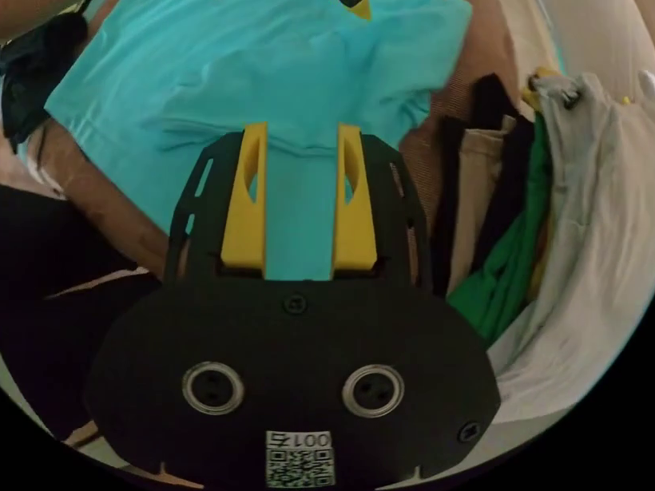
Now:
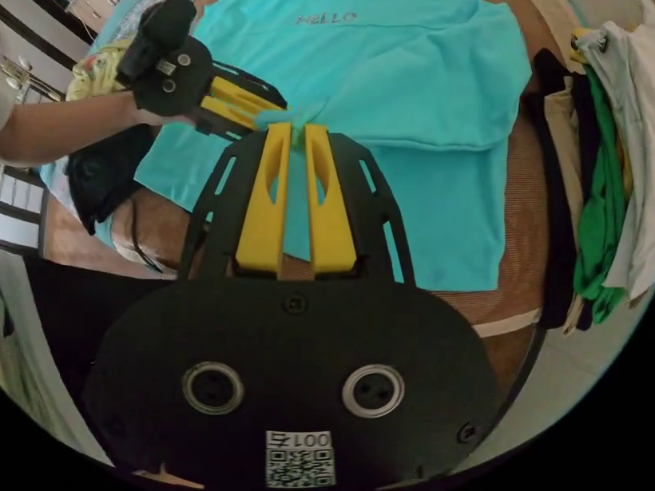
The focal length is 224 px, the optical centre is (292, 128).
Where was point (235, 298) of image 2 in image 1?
on the gripper
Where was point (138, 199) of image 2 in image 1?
[48, 126]
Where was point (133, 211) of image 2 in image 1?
[43, 136]
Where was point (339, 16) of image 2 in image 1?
out of view
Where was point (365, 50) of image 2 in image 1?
[278, 15]
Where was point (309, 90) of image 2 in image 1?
[206, 45]
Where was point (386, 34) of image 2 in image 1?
[309, 3]
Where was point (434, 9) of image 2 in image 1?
out of view
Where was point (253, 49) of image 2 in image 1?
out of view
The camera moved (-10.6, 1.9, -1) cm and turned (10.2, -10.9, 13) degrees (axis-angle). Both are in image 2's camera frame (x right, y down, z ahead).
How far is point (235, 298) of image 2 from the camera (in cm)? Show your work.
Same point in image 1: it moves with the camera, so can't triangulate
Depth by eye ≈ 4.5 cm
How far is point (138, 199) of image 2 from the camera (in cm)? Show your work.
Same point in image 1: (48, 126)
Lens distortion: too large to triangulate
Depth by eye ≈ 36.9 cm
